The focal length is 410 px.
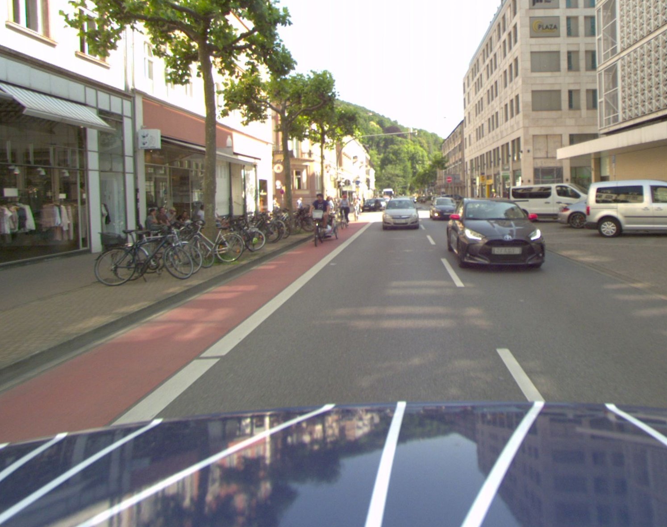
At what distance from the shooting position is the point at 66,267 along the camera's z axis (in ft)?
39.6

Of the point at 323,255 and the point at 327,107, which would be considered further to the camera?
the point at 327,107

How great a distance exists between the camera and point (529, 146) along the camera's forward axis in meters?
40.3

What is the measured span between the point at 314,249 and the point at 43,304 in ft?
24.1

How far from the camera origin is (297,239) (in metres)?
16.4

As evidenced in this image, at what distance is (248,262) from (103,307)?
4208mm

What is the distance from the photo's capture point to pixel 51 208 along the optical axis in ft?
42.2

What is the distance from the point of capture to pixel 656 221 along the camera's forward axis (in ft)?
34.0

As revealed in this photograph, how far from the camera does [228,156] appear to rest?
21.2 metres

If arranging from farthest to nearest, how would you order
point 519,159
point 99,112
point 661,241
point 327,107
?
1. point 519,159
2. point 327,107
3. point 99,112
4. point 661,241

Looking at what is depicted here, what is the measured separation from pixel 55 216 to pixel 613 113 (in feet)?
90.1

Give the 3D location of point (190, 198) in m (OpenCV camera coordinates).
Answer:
(-7.10, -3.47, 22.24)

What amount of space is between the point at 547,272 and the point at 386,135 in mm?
23355

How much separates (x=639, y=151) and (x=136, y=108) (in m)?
25.7

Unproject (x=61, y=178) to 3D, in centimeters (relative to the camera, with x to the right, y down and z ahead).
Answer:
(-909, -305, 1546)

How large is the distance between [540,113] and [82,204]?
138 feet

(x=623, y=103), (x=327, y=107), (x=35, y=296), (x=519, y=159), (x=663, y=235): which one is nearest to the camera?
(x=35, y=296)

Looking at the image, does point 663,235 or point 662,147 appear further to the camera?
point 662,147

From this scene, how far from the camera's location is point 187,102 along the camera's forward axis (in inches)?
776

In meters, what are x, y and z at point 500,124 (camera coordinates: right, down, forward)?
(22.62, -18.60, 49.81)

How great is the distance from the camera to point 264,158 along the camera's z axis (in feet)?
96.4

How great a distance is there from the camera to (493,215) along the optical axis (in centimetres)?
996
